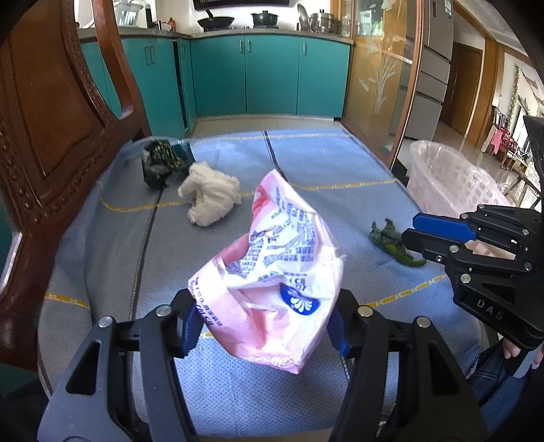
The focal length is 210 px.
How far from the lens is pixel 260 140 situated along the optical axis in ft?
1.146

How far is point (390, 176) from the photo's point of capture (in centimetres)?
26.5

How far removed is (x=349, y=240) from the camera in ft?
0.633

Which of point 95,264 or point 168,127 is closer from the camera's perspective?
point 95,264

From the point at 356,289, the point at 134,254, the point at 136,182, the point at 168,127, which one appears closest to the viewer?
the point at 356,289

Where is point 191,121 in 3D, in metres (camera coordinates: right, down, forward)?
(-0.556, -0.752, 1.426)

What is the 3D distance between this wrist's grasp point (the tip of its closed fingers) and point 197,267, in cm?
7.7

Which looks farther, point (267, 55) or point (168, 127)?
point (267, 55)

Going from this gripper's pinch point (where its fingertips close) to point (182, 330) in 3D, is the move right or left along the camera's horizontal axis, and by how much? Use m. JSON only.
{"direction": "left", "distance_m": 0.030}

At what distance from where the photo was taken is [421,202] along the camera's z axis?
22.0 centimetres

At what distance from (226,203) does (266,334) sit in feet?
0.479

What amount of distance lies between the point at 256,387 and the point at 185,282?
106 mm

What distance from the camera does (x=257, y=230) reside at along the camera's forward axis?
0.310ft

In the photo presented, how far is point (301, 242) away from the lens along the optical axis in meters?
0.073

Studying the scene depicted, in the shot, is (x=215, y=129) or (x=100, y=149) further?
(x=215, y=129)

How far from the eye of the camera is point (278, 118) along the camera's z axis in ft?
5.341

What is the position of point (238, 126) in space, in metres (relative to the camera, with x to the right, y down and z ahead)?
(-0.192, -0.710, 1.495)

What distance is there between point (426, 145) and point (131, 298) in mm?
475

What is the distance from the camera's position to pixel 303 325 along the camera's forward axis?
7.0 centimetres

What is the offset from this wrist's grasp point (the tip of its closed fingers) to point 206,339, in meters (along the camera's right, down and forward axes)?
(-0.042, 0.055, 0.002)

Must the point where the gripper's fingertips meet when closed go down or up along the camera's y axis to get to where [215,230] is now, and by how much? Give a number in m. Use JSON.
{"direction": "up", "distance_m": 0.023}

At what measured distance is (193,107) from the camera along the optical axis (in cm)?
143.0

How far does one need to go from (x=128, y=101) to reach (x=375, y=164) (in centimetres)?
42.3

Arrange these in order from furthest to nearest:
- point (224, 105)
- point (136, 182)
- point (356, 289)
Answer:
1. point (224, 105)
2. point (136, 182)
3. point (356, 289)

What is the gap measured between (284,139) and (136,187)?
25.8 centimetres

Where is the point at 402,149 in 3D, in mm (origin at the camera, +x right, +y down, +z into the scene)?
(1161, -585, 1405)

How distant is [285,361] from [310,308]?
25 mm
